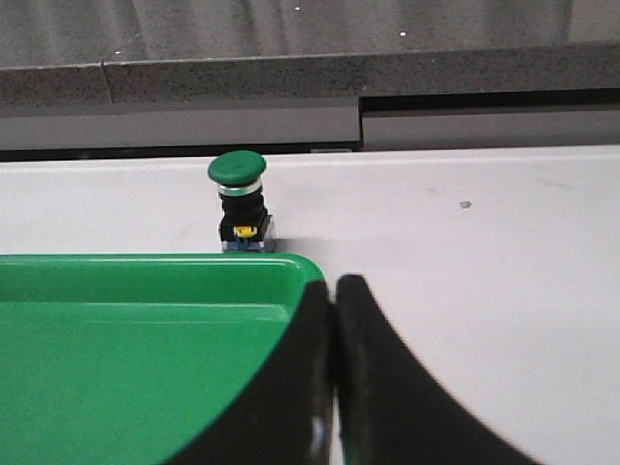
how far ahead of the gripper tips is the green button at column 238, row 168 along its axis 0.259 m in the pointing direction.
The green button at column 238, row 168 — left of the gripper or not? Yes
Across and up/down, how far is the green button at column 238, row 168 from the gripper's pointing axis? You'd move 0.064 m to the left and 0.068 m down.
